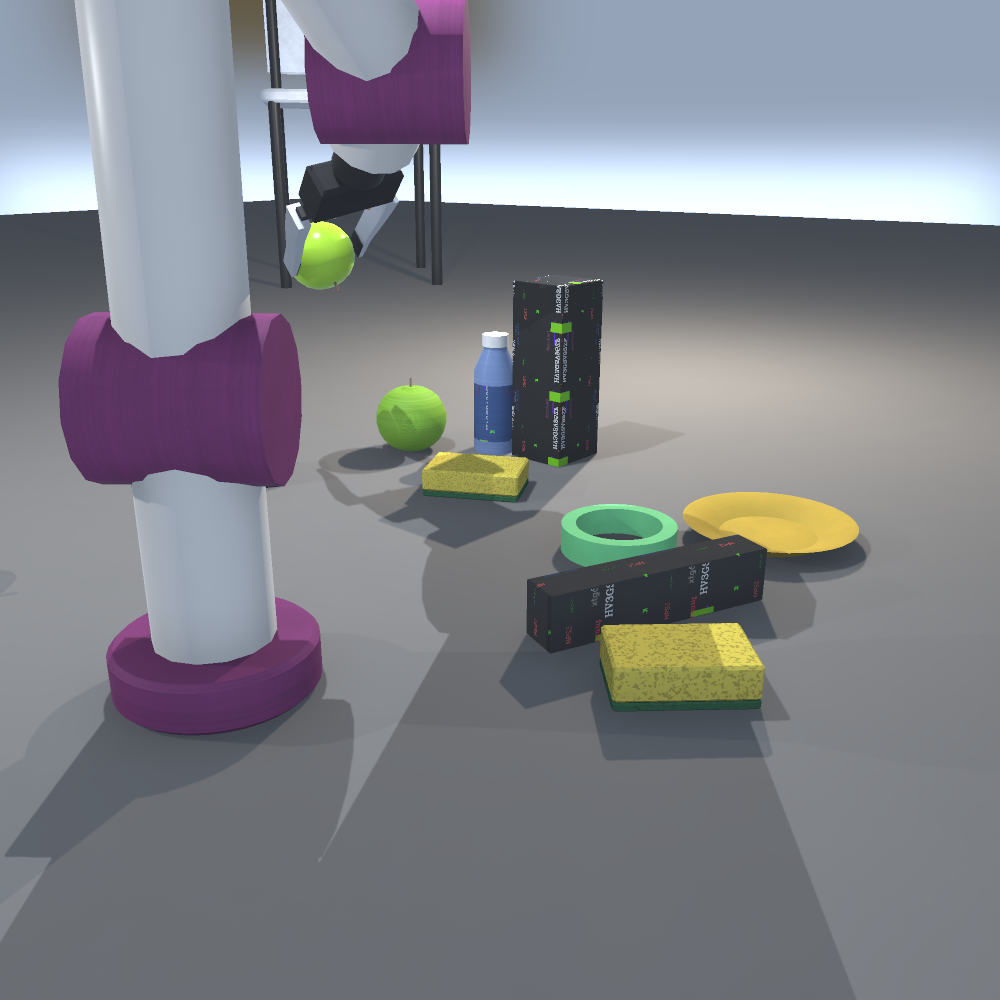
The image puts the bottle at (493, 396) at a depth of 43.7 inches.
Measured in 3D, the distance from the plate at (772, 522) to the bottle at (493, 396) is 13.9 inches.
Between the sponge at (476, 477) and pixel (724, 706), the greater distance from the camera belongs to the sponge at (476, 477).
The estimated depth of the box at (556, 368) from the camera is 41.5 inches.
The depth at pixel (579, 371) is 42.4 inches.
